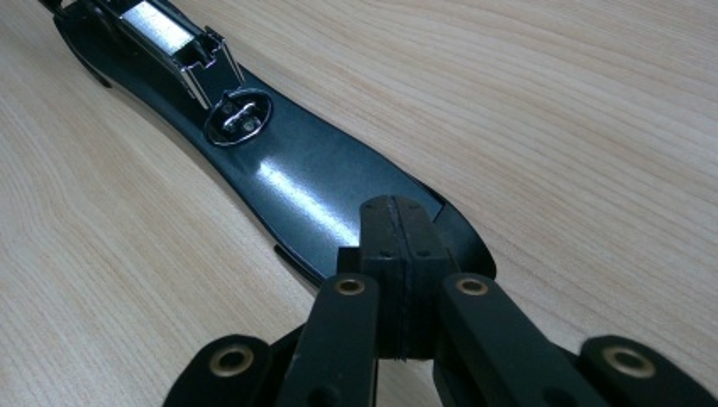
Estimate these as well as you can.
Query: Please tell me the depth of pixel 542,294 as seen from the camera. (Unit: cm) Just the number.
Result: 11.7
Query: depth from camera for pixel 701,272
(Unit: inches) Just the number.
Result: 4.5
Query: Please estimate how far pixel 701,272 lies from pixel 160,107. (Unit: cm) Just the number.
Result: 20.3
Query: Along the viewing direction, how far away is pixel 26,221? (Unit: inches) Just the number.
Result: 5.9
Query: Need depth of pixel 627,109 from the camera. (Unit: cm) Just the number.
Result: 14.6
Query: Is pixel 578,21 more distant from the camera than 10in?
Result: no
